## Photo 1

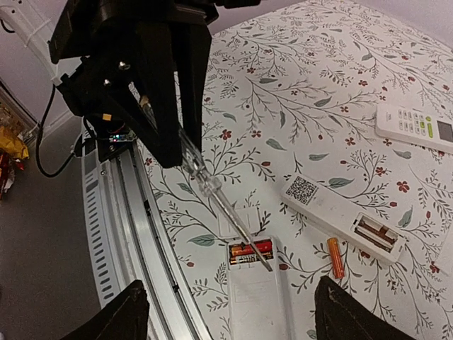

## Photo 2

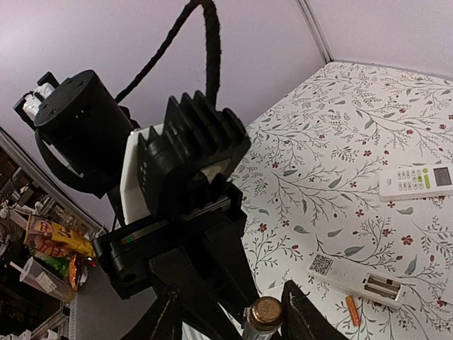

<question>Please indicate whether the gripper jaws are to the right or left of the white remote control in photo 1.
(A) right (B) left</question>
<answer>(B)</answer>
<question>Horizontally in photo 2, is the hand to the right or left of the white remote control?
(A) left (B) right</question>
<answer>(A)</answer>
